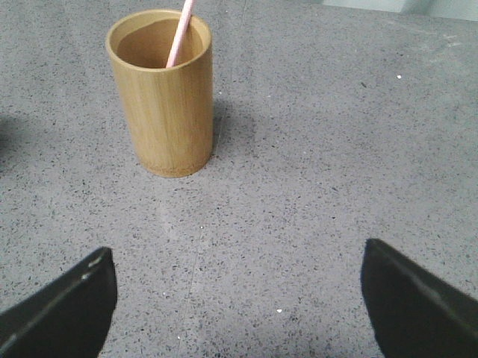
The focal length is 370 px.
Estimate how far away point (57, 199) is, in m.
0.339
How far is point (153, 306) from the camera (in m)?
0.286
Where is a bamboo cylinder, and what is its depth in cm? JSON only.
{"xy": [166, 101], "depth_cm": 27.8}
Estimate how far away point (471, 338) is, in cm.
6.5
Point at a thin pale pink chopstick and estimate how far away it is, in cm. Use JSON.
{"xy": [184, 18], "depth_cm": 29.8}
